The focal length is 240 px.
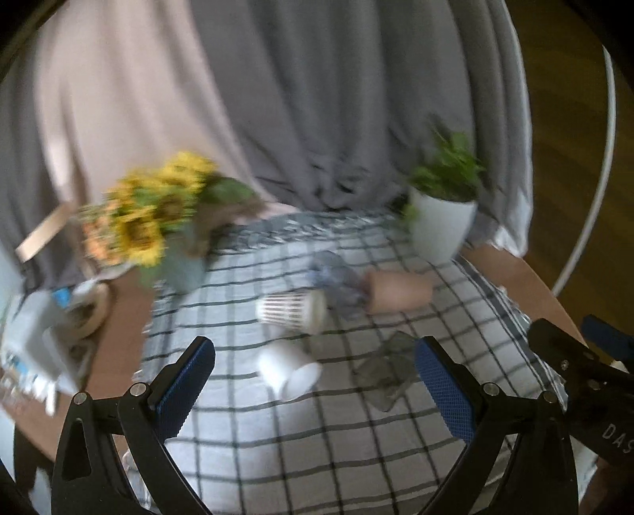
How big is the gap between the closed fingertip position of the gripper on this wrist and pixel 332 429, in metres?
0.218

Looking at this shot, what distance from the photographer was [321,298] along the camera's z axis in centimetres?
37.8

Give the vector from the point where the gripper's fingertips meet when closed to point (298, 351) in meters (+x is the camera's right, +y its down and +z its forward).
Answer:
(-0.020, 0.071, 0.170)

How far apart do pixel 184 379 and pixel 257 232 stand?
522 mm

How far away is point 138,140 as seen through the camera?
372 millimetres

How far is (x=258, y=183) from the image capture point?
58.6 centimetres

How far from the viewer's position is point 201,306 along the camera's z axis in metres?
0.442

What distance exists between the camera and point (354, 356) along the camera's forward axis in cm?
34.4

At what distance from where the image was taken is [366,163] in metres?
0.467

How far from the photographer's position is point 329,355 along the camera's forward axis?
1.147 feet

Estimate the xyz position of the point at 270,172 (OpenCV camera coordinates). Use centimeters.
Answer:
(-10.8, -23.7, 55.8)

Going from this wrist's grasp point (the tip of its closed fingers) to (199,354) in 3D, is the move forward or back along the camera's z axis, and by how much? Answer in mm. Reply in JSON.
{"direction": "back", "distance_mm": 40}

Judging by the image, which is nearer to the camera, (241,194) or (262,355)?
(262,355)

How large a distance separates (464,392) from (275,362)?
0.251 meters

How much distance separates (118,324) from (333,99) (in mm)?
691

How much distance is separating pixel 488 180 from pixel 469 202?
0.105m

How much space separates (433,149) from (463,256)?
26.2 centimetres

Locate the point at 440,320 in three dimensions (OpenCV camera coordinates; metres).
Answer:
(0.216, 0.089, 0.372)

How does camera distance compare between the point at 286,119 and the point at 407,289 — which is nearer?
the point at 407,289

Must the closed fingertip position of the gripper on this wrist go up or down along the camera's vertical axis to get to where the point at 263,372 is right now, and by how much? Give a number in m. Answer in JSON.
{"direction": "down", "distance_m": 0.100}

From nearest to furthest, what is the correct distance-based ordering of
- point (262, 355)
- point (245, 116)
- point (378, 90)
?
point (262, 355) → point (378, 90) → point (245, 116)

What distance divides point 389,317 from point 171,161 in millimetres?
482

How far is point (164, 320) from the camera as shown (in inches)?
16.42

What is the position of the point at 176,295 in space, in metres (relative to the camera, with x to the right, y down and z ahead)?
(-0.300, 0.059, 0.469)

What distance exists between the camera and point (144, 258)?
311 millimetres

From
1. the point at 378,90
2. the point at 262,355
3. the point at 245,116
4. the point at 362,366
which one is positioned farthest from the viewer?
the point at 245,116

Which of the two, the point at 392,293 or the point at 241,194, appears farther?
the point at 241,194
